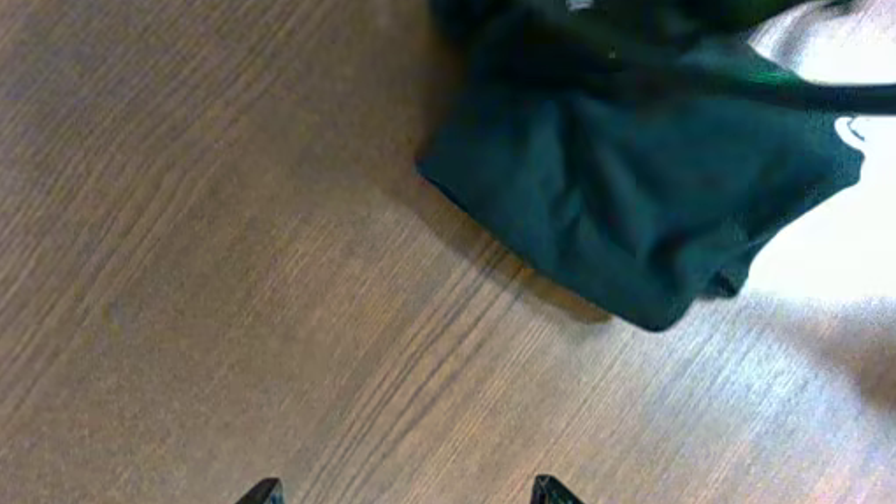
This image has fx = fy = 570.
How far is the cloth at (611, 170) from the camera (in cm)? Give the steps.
Actual size ≈ 12.3 cm
Endpoints: (567, 287), (647, 79)
Size in pixels = √((647 - 567)² + (287 - 79)²) = 223 px
Distance = focal length × actual size / size in pixels = 570 × 12.3 / 223 = 31.4 cm
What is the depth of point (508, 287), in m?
0.311
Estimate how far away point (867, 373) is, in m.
0.358
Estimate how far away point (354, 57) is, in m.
0.288
